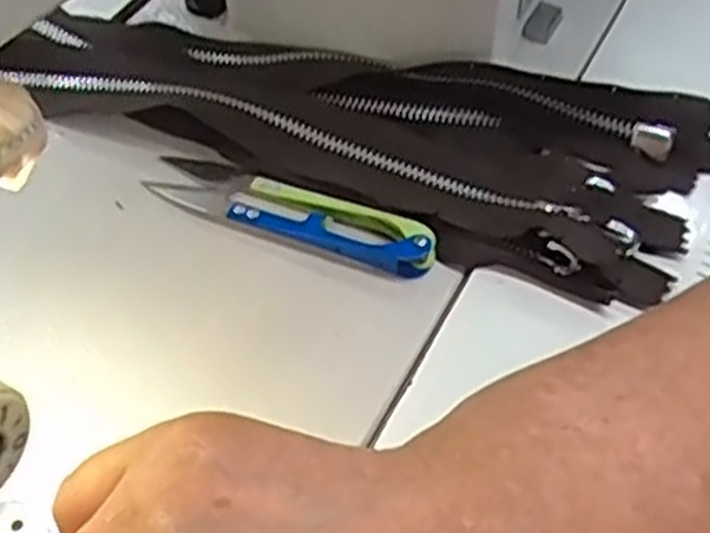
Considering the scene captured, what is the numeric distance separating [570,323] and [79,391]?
152 millimetres

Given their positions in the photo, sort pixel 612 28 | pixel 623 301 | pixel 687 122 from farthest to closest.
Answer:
pixel 612 28
pixel 687 122
pixel 623 301

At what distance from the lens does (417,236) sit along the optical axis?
30.1 centimetres

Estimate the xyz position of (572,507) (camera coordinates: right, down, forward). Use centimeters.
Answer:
(4.5, 5.0, 19.3)

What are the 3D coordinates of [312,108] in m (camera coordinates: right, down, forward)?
(-0.015, -0.057, 0.337)

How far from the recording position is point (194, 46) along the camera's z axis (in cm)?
36.3

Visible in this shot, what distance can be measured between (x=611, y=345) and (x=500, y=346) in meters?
0.06

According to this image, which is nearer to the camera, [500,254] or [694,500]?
[694,500]

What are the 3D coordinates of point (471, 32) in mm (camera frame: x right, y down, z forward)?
(42, -85, 342)

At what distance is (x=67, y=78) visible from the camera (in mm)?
355

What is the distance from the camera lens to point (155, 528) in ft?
0.58

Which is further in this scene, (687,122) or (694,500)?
(687,122)

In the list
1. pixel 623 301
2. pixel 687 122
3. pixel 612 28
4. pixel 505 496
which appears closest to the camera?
pixel 505 496

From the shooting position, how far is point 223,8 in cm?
38.3

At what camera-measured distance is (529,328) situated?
0.945 feet

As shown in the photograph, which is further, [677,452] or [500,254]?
[500,254]

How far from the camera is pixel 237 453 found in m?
0.20

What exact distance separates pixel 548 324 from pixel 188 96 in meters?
0.15

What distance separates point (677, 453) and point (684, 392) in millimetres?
16

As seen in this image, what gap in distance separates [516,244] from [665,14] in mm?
159

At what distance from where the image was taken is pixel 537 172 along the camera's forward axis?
32.7cm

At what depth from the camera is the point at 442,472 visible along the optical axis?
0.657 feet
